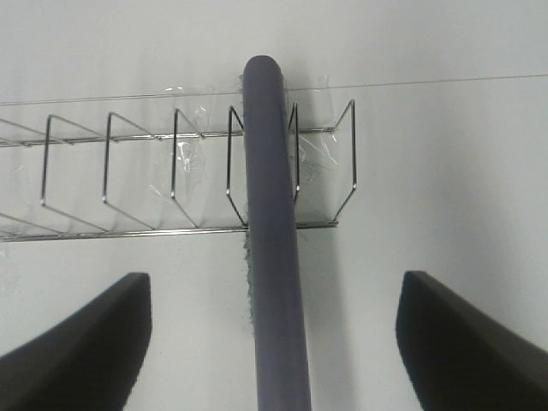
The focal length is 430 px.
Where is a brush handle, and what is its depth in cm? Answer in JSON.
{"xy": [271, 213], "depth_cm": 25.5}
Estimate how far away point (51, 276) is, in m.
0.347
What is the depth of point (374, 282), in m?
0.344
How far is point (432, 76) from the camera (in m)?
0.372
